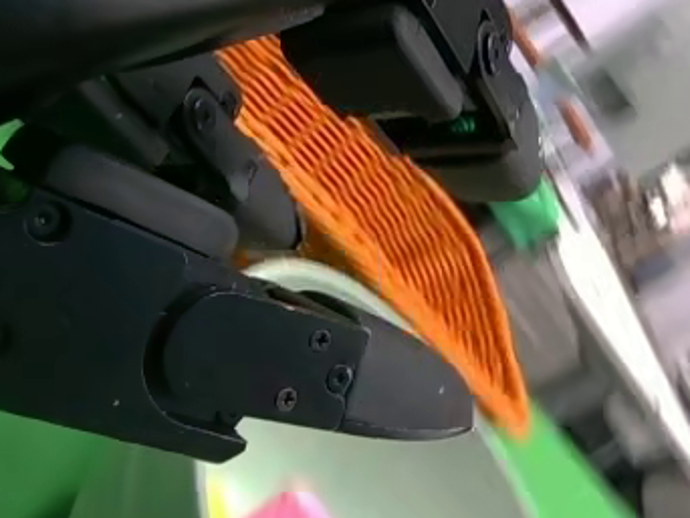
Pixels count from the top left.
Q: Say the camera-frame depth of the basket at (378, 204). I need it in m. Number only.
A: 0.516
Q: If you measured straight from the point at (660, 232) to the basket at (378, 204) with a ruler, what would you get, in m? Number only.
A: 4.448
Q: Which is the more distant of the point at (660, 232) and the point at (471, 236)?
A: point at (660, 232)
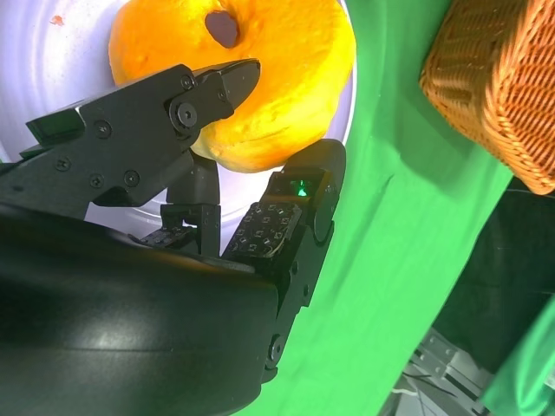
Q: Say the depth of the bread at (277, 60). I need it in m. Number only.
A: 0.135
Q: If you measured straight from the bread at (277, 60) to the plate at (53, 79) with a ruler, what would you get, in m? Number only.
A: 0.105
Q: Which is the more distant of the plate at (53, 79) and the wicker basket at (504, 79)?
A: wicker basket
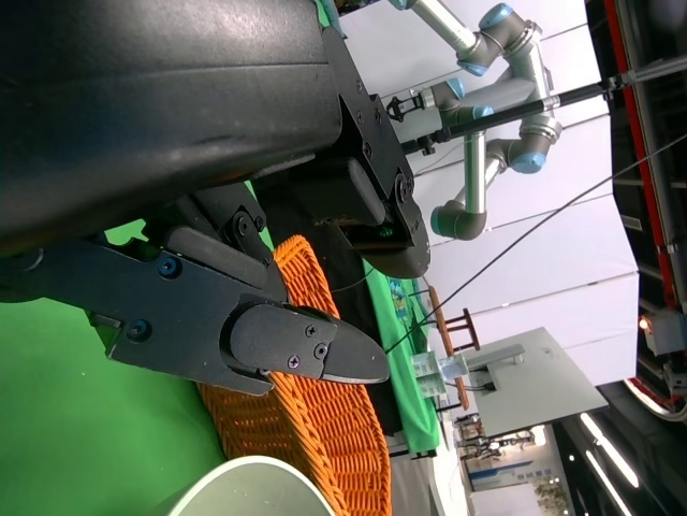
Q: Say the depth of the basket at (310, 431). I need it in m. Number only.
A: 0.291
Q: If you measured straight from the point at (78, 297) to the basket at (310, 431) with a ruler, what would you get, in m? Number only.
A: 0.245
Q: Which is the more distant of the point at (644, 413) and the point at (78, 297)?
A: point at (644, 413)
